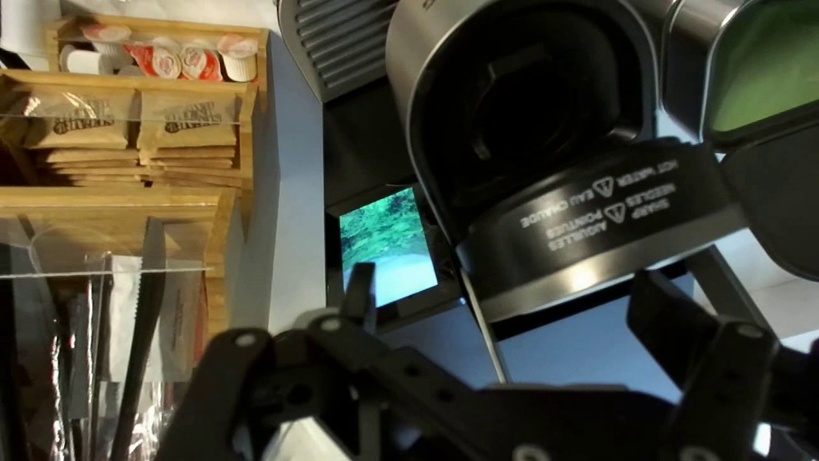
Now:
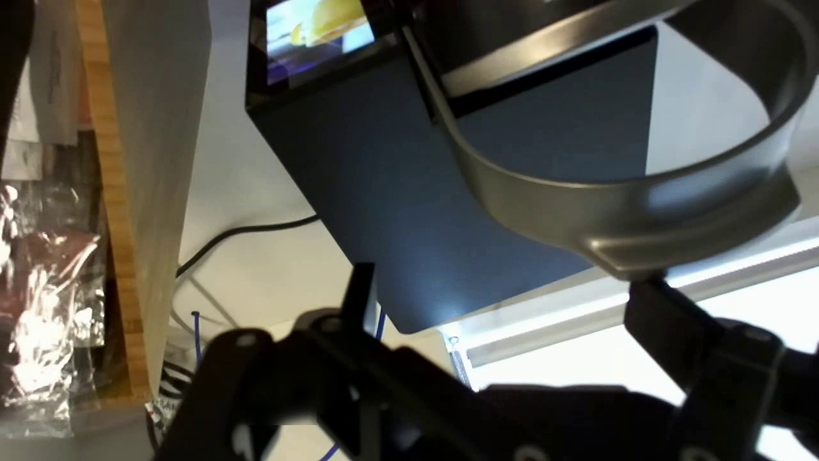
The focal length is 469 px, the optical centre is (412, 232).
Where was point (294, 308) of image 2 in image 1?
hidden
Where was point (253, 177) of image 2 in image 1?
[311, 286]
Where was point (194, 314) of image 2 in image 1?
hidden
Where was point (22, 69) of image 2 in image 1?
[155, 327]
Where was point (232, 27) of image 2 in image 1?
[299, 170]
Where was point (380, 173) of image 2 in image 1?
hidden
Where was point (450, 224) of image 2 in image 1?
hidden
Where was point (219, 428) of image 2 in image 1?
on the gripper
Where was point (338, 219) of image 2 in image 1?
hidden
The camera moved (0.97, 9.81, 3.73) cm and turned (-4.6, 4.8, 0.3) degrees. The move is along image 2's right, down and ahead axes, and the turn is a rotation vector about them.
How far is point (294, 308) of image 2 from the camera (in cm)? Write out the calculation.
In image 1: hidden, so can't triangulate
Depth: about 83.6 cm
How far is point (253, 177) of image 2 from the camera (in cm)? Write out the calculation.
In image 1: (311, 286)
Lens distortion: small
Corrected for the turn = (311, 286) rotated by (4.6, -4.8, -0.3) degrees = (270, 249)
Disparity in y = 249 - 177 = 72 px
Pixels from centre = 249 - 232 = 17 px
Depth = (focal length * move down - pixels from centre * move ahead) / disparity = (469 * 9.81 - 17 * 3.73) / 72 = (4600.89 - 63.41) / 72 = 4537.48 / 72 = 63.0 cm
